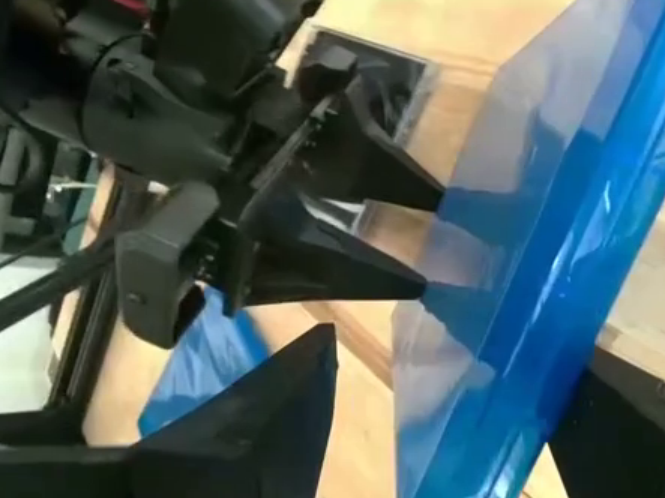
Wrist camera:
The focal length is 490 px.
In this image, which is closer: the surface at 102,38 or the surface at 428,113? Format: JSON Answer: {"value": "surface at 102,38"}
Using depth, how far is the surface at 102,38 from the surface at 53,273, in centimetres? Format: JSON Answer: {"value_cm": 36.8}
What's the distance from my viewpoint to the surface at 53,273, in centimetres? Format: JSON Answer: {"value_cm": 51.2}
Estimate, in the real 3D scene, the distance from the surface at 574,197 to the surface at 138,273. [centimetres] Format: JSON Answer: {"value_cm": 13.0}
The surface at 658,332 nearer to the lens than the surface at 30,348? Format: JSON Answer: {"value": true}
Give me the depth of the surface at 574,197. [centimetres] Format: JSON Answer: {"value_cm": 7.5}
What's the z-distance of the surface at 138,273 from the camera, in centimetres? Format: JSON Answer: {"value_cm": 15.8}
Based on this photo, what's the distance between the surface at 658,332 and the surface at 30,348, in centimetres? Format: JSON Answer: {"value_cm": 387.1}
